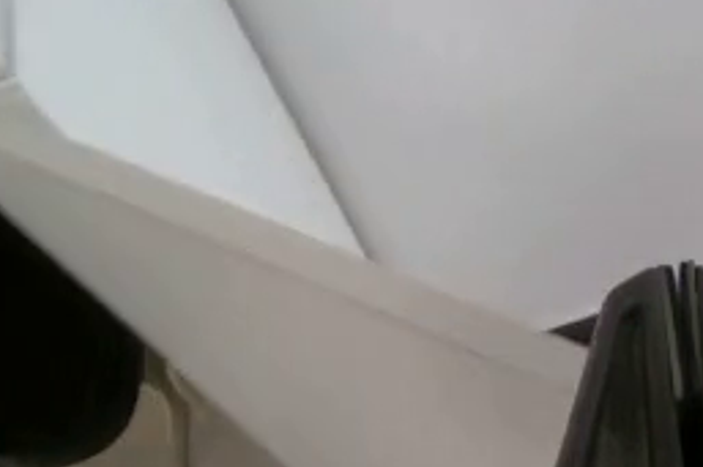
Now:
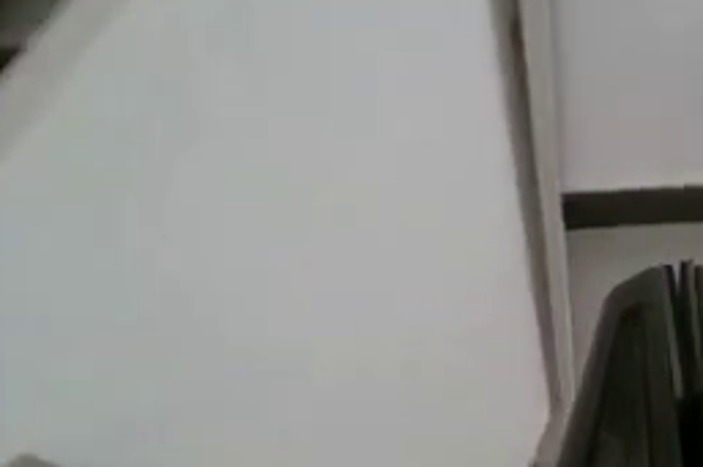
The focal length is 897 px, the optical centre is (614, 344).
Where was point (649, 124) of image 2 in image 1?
[494, 288]
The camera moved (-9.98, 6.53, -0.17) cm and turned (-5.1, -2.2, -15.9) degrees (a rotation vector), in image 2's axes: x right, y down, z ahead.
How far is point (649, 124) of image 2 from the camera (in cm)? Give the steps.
In image 1: (494, 288)
Lens distortion: small
With the camera's turn undone = (494, 288) rotated by (5.1, 2.2, 15.9) degrees = (558, 182)
Parallax in x = 558 - 649 = -91 px
Pixels from centre = 558 - 614 = -56 px
Depth = (focal length * move right - pixels from centre * move ahead) / parallax = (897 * (-9.98) - (-56) * (-0.17)) / (-91) = (-8952.06 - 9.52) / (-91) = -8961.58 / (-91) = 98.5 cm
